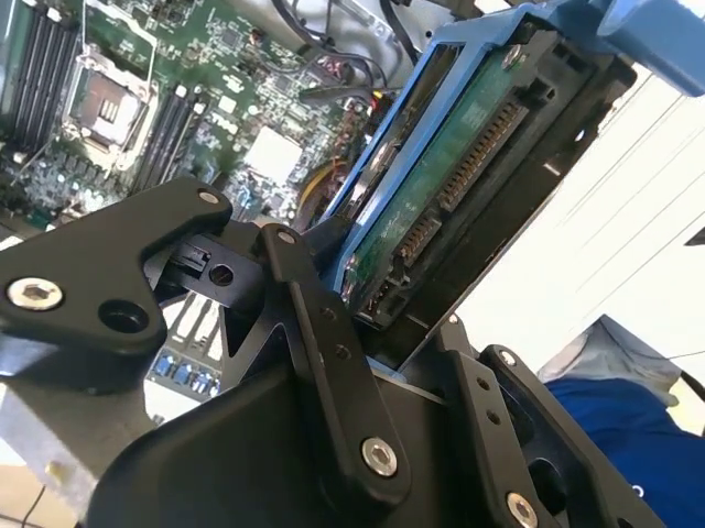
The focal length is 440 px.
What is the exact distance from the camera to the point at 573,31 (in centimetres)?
8.8

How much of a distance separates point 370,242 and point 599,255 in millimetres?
527

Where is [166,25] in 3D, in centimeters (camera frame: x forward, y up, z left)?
(39.8, 21.8, 16.9)

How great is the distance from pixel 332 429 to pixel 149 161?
0.464 m

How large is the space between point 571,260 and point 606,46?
20.57 inches

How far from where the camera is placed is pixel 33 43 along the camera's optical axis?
0.403m

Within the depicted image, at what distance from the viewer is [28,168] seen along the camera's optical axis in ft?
1.528

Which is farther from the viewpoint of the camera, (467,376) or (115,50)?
(115,50)

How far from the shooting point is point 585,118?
93 millimetres

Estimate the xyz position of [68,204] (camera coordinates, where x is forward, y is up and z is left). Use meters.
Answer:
(0.484, 0.065, 0.315)

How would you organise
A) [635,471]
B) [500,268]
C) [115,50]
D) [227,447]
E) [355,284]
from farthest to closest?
[635,471], [500,268], [115,50], [355,284], [227,447]

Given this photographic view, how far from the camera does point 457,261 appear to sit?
10.8cm

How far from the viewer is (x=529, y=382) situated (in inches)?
4.43

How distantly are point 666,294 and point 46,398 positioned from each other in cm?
87.3

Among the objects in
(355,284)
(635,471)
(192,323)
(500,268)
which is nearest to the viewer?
(355,284)

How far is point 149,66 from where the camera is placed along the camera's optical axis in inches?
16.31

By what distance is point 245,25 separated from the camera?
0.402 metres

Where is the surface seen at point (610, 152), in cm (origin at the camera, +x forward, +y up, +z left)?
(47.1, 11.9, -28.3)

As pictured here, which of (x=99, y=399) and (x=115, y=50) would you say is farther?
(x=115, y=50)

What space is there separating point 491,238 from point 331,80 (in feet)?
1.197

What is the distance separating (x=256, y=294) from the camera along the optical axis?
109 millimetres

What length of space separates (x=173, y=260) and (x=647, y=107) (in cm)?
51.2
